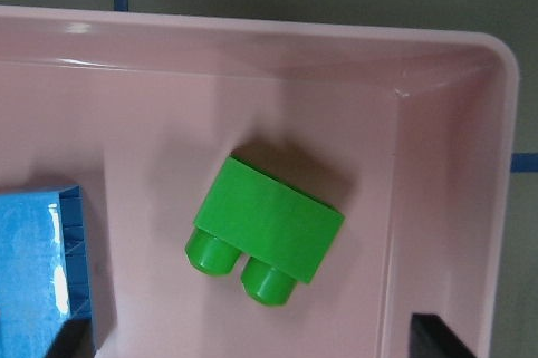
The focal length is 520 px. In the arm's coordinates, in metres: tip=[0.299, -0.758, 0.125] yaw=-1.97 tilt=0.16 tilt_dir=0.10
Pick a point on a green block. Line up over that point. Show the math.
Green block: pixel (253, 215)
Spot straight below the gripper: (249, 263)
Offset right in the image ≈ 0.003 m
Offset up in the image ≈ 0.024 m
Image right, in the arm's axes = (cos(yaw), sin(yaw)) = (cos(-1.97), sin(-1.97)) = (-0.389, -0.921)
Image up, in the arm's axes = (-sin(yaw), cos(yaw)) = (0.921, -0.389)
Move = offset right × image right + offset up × image up = 0.003 × (-0.389, -0.921) + 0.024 × (0.921, -0.389) = (0.021, -0.012) m
Target = tip + move = (0.299, -0.758) + (0.021, -0.012) = (0.320, -0.770) m
Length of the move = √(0.021² + (-0.012)²) = 0.024 m
Lined up before moving (within 0.02 m)? 0.024 ≥ 0.02, so no
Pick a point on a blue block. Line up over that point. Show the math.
Blue block: pixel (32, 279)
Spot straight below the gripper: (249, 263)
Offset right in the image ≈ -0.105 m
Offset up in the image ≈ -0.005 m
Image right, in the arm's axes = (cos(yaw), sin(yaw)) = (cos(-1.97), sin(-1.97)) = (-0.389, -0.921)
Image up, in the arm's axes = (-sin(yaw), cos(yaw)) = (0.921, -0.389)
Move = offset right × image right + offset up × image up = -0.105 × (-0.389, -0.921) + (-0.005) × (0.921, -0.389) = (0.036, 0.099) m
Target = tip + move = (0.299, -0.758) + (0.036, 0.099) = (0.335, -0.659) m
Length of the move = √(0.036² + 0.099²) = 0.105 m
Lined up before moving (within 0.02 m)? 0.105 ≥ 0.02, so no
